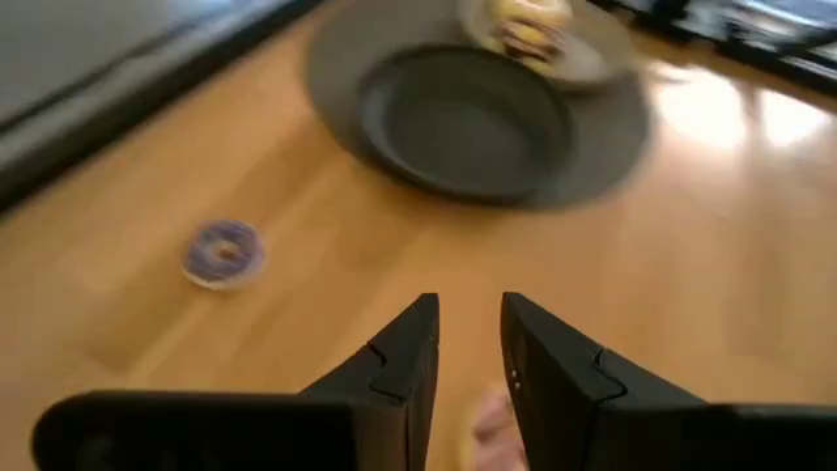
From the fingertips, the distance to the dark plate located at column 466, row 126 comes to 31.6 centimetres.
